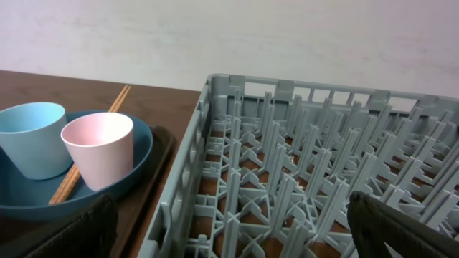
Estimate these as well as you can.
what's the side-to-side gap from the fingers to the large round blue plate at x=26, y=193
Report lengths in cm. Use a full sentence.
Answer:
The left/right gap between the gripper fingers and the large round blue plate at x=26, y=193 measures 25.0cm left.
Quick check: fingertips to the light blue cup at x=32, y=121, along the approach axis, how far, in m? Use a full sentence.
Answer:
Only counting the approach direction, the light blue cup at x=32, y=121 is forward of the fingertip plane by 0.212m.
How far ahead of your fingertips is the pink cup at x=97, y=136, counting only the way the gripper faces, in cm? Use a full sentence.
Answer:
Measured along the approach axis, the fingertips are short of the pink cup at x=97, y=136 by 20.0cm.
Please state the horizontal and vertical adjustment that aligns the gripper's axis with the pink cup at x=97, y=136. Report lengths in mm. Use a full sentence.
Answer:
The alignment correction needed for the pink cup at x=97, y=136 in the gripper frame is 172mm left and 66mm down.
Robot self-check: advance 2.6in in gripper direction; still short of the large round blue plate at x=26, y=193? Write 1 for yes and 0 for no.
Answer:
1
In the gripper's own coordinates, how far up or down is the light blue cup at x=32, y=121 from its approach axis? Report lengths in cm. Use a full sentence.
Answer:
For the arm to point straight at the light blue cup at x=32, y=121, its up/down shift in the gripper's frame is 5.0cm down.
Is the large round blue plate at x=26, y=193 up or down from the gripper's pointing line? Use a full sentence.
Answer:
For pointing at the large round blue plate at x=26, y=193, the required vertical shift in the gripper frame is down.
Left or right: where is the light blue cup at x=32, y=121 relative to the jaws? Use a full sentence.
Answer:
For alignment with the light blue cup at x=32, y=121, the direction of travel is left.
